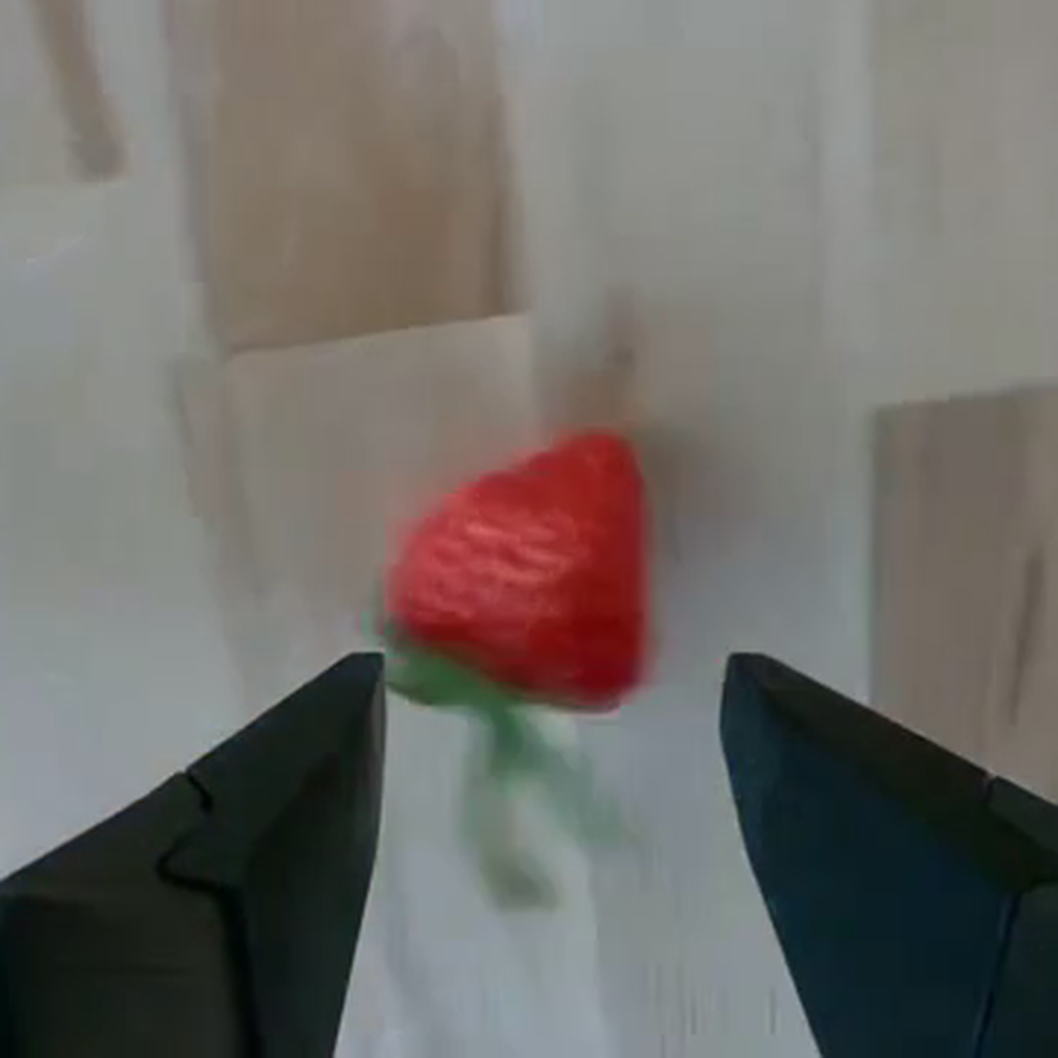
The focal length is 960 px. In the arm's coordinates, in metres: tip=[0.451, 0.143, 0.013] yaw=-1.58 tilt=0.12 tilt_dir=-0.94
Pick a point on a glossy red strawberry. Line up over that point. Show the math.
Glossy red strawberry: at (530, 574)
Spot straight below the gripper: (573, 700)
Gap right in the picture: about -0.005 m
Gap up in the picture: about 0.015 m
Picture right, in the arm's axes = (cos(yaw), sin(yaw)) = (cos(-1.58), sin(-1.58)) = (-0.009, -1.000)
Picture up, in the arm's axes = (-sin(yaw), cos(yaw)) = (1.000, -0.009)
Move = gap right * picture right + gap up * picture up = -0.005 * (-0.009, -1.000) + 0.015 * (1.000, -0.009) = (0.015, 0.005) m
New position = tip + move = (0.451, 0.143) + (0.015, 0.005) = (0.466, 0.148) m
Distance to move = sqrt(0.015^2 + 0.005^2) = 0.016 m
Lined up before moving (within 0.02 m)? 0.016 < 0.02, so yes
